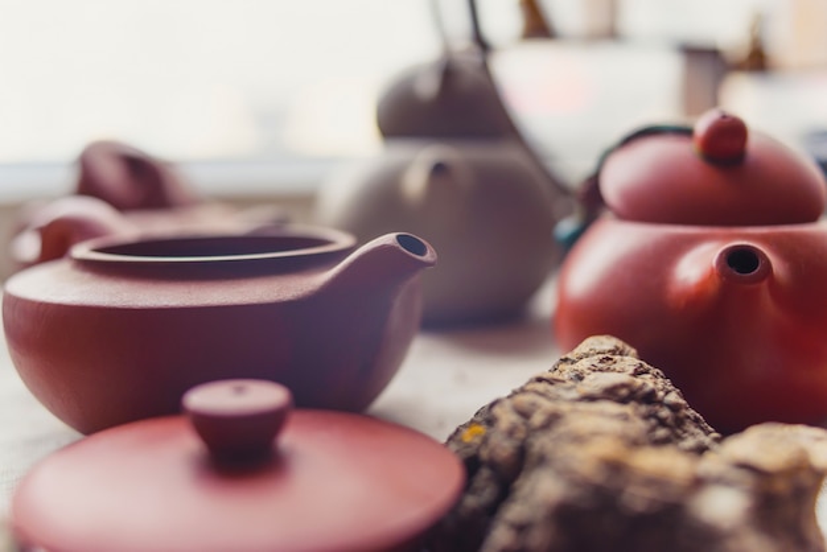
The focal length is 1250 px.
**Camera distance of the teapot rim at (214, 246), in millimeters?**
Roughly 378 mm.

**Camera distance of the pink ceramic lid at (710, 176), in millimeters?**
Roughly 342 mm.

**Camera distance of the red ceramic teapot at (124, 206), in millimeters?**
Roughly 491 mm.

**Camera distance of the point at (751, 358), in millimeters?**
Roughly 325 mm.

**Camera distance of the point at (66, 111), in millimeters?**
Roughly 657 mm.

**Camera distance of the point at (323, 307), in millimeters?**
Roughly 311 mm.

